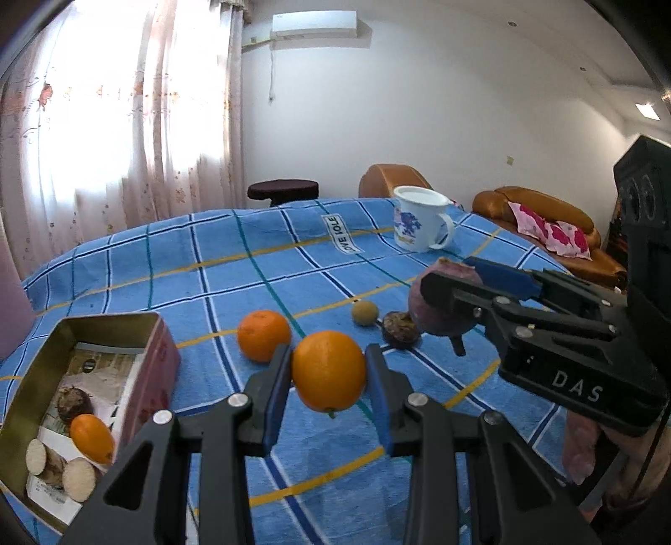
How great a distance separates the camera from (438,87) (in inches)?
69.63

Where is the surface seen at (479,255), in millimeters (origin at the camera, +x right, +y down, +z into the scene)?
(256, -53, 377)

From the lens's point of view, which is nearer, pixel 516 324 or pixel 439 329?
pixel 516 324

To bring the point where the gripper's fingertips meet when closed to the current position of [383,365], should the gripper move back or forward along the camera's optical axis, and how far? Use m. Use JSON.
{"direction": "back", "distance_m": 0.032}

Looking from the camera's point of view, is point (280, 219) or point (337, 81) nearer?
point (280, 219)

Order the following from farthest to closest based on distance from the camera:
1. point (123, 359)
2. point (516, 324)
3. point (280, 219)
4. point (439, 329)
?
point (280, 219) → point (123, 359) → point (439, 329) → point (516, 324)

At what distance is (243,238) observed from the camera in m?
0.375

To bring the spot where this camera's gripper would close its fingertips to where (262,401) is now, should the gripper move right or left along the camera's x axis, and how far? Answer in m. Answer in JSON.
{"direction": "left", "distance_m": 0.022}

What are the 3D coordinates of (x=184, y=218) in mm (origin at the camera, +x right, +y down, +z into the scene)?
(-236, -113, 363)

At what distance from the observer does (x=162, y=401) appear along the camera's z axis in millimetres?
147

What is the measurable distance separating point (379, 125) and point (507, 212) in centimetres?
146.5

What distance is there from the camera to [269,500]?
10.7 cm

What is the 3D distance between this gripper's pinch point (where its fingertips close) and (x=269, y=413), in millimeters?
60

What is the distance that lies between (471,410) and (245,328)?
7.57 inches

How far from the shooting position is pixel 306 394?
104mm

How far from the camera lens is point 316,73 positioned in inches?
71.21

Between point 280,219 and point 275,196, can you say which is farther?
point 275,196

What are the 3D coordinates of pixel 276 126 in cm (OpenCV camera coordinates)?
(-49.5, -155.0, 210.2)

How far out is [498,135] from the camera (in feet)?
6.298

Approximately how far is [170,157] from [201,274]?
1434mm

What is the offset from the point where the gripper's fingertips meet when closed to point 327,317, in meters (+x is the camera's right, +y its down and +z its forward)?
(0.000, -0.003, 0.130)

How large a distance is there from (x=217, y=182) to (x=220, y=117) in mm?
595

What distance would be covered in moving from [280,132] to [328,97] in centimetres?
57.8

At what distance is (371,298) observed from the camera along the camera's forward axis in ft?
0.950

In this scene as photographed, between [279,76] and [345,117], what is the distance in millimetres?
795

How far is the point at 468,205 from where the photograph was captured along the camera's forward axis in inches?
92.17

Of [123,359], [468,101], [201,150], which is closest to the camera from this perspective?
[123,359]
